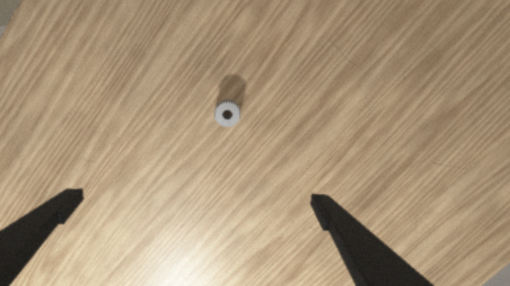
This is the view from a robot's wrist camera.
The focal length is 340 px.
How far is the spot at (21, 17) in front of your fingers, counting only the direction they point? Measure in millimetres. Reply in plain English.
Looking down the gripper's axis, the fingertips are behind the spot at (21, 17) by 164 millimetres.
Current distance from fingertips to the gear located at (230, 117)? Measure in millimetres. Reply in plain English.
The Euclidean distance from the gripper fingertips to the gear located at (230, 117) is 153 millimetres.
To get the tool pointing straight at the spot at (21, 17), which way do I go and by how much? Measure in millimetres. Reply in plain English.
The in-plane displacement between the gripper axis and the spot at (21, 17) amounts to 159 millimetres to the left and 78 millimetres up.
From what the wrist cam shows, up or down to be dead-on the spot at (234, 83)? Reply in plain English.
From the wrist cam's viewpoint, getting the tool on the spot at (234, 83) means going up.
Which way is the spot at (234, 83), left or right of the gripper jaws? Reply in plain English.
Relative to the end effector, the spot at (234, 83) falls on the right.
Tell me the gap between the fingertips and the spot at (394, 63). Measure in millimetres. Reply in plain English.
The spot at (394, 63) lies roughly 229 millimetres from the fingertips.
